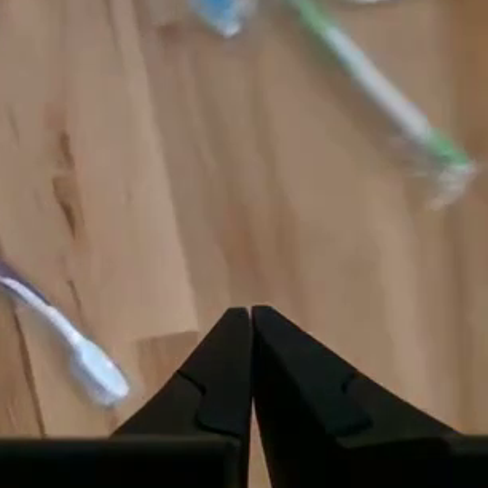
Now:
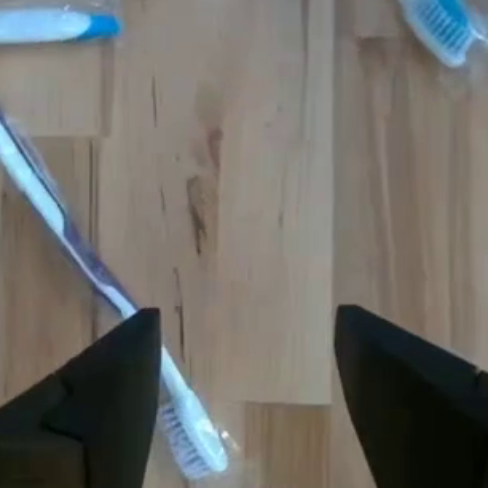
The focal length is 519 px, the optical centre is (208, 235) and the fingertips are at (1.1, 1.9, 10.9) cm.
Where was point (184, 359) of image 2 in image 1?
[83, 320]
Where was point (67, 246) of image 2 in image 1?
out of view
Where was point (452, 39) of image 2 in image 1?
[221, 14]
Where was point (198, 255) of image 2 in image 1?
[74, 238]
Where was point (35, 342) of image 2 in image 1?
out of view
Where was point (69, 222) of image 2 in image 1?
out of view
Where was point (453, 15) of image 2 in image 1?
out of view
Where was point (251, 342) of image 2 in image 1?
[128, 295]
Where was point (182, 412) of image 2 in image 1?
[85, 361]
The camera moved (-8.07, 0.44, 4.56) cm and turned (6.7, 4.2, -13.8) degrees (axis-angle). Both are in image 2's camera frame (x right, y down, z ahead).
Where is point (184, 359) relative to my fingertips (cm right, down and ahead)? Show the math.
Same point in image 1: (83, 320)
Lens distortion: small
With the camera's turn undone = (83, 320) rotated by (-6.7, -4.2, 13.8) degrees = (14, 347)
Shift in x = 14 − 184 = -170 px
Pixels from centre = 14 − 208 = -194 px
Depth = (focal length × move right − pixels from centre × move ahead) ÷ shift = (519 × (-8.07) − (-194) × 4.56) ÷ (-170) = (-4188.33 − (-884.64)) ÷ (-170) = -3303.69 ÷ (-170) = 19.4 cm
Right of the camera = (x − centre x) × depth ÷ focal length = (184 − 208) × 19.4 ÷ 519 = -0.9 cm
Down from the camera = (y − centre y) × depth ÷ focal length = (359 − 235) × 19.4 ÷ 519 = 4.6 cm
From the fingertips = (right, down, depth) − fingertips = (-0.9, 4.6, 19.4) − (1.1, 1.9, 10.9) = (-2.0, 2.7, 8.5) cm
Between the fingers? no
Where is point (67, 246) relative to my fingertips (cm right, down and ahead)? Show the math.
Same point in image 1: out of view, so can't triangulate
Depth by eye ≈ 19.9 cm
Right of the camera = (x − centre x) × depth ÷ focal length = (67 − 208) × 19.9 ÷ 519 = -5.4 cm
Down from the camera = (y − centre y) × depth ÷ focal length = (246 − 235) × 19.9 ÷ 519 = 0.4 cm
From the fingertips = (right, down, depth) − fingertips = (-5.4, 0.4, 19.9) − (1.1, 1.9, 10.9) = (-6.5, -1.5, 9.0) cm
Between the fingers? no
